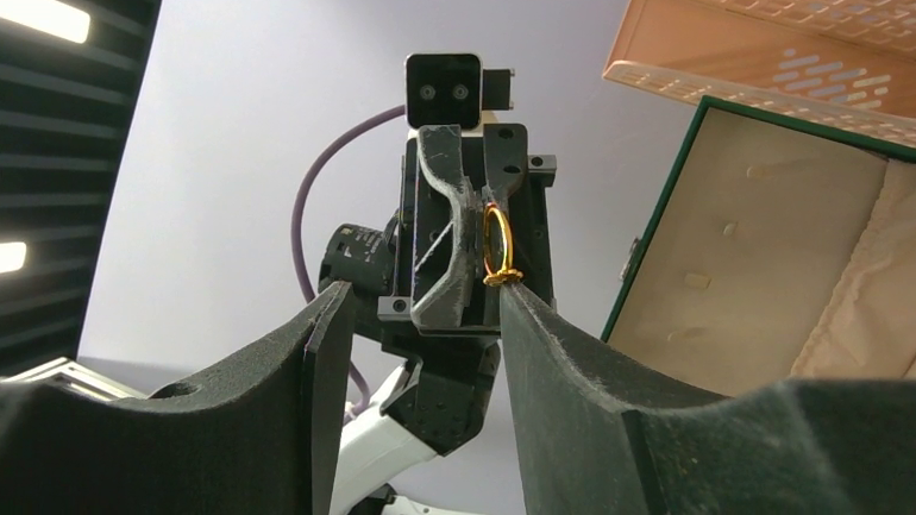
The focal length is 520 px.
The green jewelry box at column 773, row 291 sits 327 mm from the camera.
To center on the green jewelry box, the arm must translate right.
